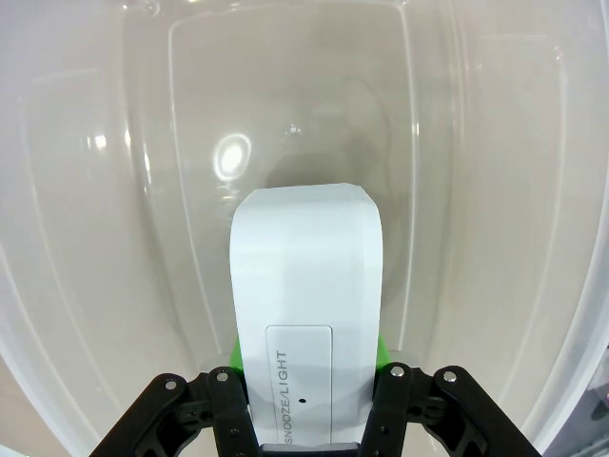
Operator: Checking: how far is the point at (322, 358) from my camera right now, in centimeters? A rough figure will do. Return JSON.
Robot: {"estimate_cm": 10}
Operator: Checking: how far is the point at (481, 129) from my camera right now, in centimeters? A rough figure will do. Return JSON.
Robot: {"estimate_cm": 15}
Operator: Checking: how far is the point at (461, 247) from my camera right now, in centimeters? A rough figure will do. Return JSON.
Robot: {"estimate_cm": 18}
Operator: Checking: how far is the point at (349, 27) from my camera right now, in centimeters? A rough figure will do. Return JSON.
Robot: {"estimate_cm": 14}
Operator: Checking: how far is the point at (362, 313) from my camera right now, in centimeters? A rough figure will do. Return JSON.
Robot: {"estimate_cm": 10}
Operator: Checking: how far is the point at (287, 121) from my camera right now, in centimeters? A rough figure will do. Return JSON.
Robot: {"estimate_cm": 16}
